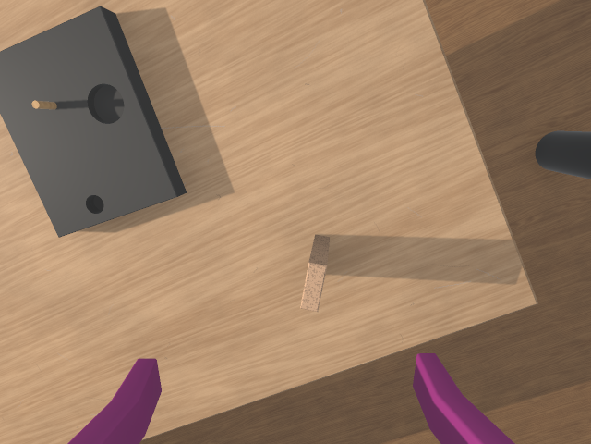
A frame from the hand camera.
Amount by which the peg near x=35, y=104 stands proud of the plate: 0.02 m
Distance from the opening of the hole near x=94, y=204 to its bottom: 0.01 m
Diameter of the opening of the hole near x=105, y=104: 0.03 m
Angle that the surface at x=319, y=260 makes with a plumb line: 1 degree
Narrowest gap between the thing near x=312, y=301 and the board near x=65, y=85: 0.10 m
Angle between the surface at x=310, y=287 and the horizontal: 1 degree
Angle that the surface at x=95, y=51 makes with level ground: 0 degrees
